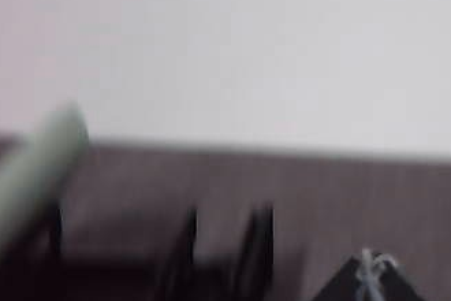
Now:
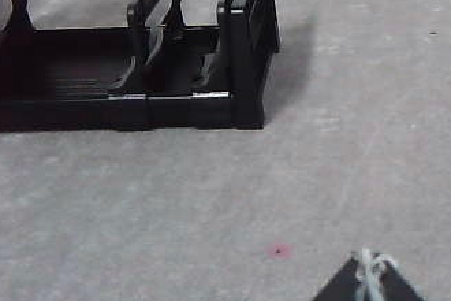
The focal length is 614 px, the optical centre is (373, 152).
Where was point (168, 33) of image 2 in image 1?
[180, 275]
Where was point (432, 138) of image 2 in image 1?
out of view
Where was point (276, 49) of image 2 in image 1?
[270, 284]
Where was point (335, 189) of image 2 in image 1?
out of view
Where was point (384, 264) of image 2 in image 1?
on the gripper
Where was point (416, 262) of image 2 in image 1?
out of view
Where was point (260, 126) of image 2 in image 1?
out of view
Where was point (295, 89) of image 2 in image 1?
out of view
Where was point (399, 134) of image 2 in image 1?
out of view
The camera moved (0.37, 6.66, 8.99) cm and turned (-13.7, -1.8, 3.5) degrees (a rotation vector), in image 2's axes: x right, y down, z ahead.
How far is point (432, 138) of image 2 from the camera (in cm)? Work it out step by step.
In image 1: out of view, so can't triangulate
Estimated depth: about 36.9 cm
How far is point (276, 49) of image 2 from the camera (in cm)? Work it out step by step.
In image 1: (270, 284)
Lens distortion: small
With the camera's turn undone = (270, 284) rotated by (13.7, 1.8, -3.5) degrees = (296, 140)
Disparity in y = 140 - 49 = 91 px
Pixels from centre = 140 - 152 = -12 px
Depth = (focal length * move down - pixels from centre * move ahead) / disparity = (614 * 6.66 - (-12) * 8.99) / 91 = (4089.24 - (-107.88)) / 91 = 4197.12 / 91 = 46.1 cm
